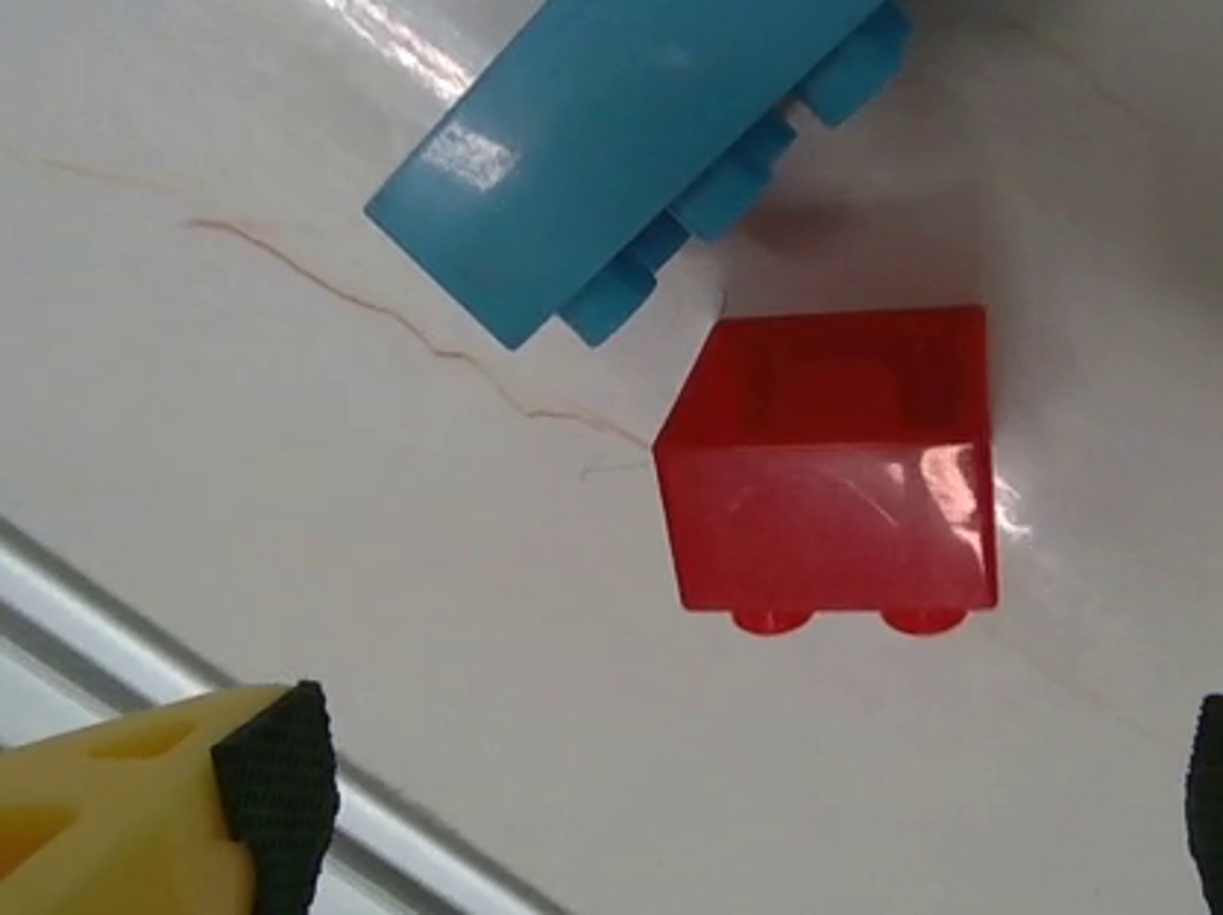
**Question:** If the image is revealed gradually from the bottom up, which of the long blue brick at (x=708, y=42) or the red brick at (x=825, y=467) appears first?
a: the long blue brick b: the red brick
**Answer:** b

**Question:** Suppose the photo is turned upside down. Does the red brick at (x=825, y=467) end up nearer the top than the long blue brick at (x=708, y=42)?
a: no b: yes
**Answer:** b

